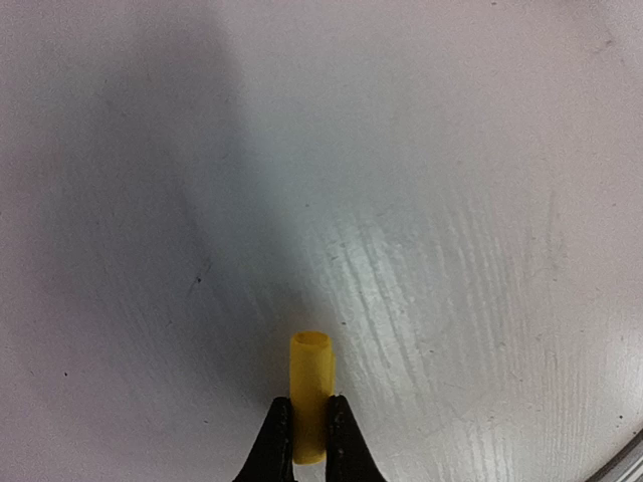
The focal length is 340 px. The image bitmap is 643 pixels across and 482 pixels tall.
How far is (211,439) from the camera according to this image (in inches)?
3.82

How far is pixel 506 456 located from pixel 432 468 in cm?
4.0

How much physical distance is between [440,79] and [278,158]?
0.178ft

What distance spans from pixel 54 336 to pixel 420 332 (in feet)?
0.39

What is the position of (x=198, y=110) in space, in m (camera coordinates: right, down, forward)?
(-0.031, -0.034, 0.085)

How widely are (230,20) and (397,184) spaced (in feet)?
0.22

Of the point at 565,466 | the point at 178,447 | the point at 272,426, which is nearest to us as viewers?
the point at 272,426

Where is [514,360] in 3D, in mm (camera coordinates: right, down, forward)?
(75, 47, 106)

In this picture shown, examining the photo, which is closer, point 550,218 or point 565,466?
point 550,218

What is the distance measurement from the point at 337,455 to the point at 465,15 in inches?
5.18

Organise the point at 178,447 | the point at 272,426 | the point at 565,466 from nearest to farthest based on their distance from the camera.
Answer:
the point at 272,426 → the point at 178,447 → the point at 565,466

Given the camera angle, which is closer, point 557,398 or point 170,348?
point 170,348

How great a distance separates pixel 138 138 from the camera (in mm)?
84

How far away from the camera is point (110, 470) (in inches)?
3.75

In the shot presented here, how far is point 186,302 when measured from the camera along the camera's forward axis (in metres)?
0.09

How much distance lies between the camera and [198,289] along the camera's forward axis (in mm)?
91

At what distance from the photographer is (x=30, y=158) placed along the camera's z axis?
8.0 cm

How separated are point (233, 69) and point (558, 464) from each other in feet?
0.76

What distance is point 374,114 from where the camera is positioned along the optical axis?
0.296ft

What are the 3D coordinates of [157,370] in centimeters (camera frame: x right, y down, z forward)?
(-4.8, 4.2, 9.2)

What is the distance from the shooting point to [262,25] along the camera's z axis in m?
0.08

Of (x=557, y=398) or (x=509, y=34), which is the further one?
(x=557, y=398)

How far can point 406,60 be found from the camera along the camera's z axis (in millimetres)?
89
